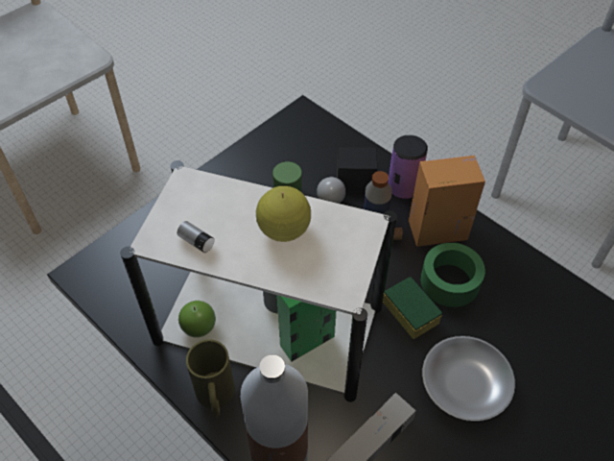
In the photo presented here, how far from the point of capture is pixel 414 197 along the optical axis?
131.2cm

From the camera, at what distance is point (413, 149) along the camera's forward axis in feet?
4.370

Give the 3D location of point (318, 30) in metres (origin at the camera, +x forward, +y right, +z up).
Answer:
(2.831, 0.044, 0.806)

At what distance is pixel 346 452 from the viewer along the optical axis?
1.065m

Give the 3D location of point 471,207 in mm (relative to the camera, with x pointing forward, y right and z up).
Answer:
(1273, 298, 41)

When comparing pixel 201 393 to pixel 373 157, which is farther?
pixel 373 157

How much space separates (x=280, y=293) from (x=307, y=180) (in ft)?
1.689

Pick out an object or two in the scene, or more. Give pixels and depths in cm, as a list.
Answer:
- box (445,200): 124.3 cm
- sponge (412,307): 122.0 cm

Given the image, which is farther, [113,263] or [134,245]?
[113,263]

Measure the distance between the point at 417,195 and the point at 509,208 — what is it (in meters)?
1.083

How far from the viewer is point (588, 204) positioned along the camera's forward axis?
2.285 m

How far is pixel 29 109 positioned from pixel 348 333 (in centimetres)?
117.9

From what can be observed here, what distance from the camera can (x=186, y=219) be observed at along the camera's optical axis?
3.434ft

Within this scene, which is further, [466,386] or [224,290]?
[224,290]

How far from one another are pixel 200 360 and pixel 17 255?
1.259m

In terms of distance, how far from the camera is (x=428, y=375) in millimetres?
1164

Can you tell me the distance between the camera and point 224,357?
1.119 metres

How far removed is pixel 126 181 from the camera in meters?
2.343
